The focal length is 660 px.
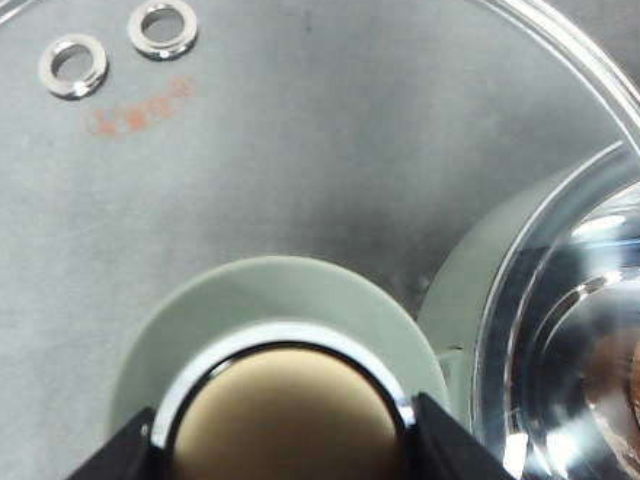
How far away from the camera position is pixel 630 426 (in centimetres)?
34.9

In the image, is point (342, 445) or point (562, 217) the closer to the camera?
point (342, 445)

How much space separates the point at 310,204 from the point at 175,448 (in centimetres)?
30.9

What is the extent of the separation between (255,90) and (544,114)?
0.182 metres

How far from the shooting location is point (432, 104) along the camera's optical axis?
0.422 m

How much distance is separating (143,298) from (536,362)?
0.741ft

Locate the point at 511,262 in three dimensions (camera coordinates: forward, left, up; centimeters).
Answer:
(25.8, -7.4, -0.9)

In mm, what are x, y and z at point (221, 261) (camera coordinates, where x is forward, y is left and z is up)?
(399, 60, -13)

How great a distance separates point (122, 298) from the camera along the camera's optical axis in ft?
1.290

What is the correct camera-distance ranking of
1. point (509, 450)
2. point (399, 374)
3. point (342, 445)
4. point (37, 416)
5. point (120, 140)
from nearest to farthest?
point (342, 445) < point (399, 374) < point (509, 450) < point (37, 416) < point (120, 140)

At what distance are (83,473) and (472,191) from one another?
34.8 cm

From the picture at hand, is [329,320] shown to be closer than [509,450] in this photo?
Yes

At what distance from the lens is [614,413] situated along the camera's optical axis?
0.355m

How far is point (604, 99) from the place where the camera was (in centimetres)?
20.9

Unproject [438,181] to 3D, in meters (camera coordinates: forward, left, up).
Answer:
(0.412, -0.073, 0.036)

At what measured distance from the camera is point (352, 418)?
10.5 cm

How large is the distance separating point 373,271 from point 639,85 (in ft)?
0.677

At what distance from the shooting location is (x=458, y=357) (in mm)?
263

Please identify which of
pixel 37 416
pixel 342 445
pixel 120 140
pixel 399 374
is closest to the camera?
pixel 342 445

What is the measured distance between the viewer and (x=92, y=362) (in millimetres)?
385

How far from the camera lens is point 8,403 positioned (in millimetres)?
378

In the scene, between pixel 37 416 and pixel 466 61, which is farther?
pixel 466 61

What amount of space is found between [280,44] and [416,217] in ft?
0.465
